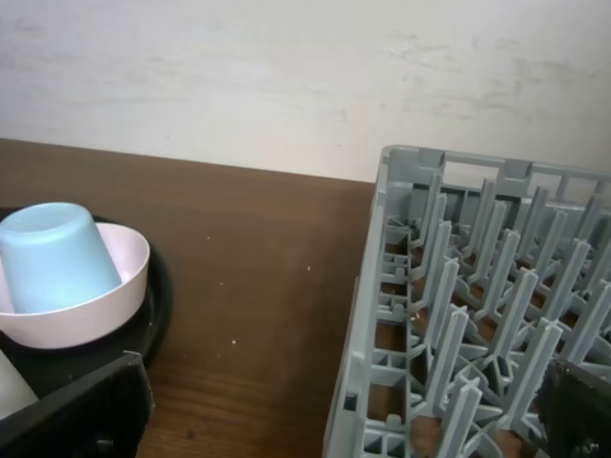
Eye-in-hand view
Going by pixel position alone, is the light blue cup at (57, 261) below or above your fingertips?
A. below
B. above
B
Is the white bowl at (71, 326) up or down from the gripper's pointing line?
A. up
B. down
B
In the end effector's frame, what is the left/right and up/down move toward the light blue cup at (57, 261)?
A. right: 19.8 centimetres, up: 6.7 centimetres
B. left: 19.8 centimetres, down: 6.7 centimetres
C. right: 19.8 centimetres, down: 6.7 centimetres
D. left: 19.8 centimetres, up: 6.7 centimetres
B
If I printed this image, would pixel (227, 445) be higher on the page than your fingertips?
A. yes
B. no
B
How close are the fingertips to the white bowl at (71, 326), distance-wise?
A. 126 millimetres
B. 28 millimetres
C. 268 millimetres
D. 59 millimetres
C
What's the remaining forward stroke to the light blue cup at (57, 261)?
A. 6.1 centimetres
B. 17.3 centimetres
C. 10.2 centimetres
B
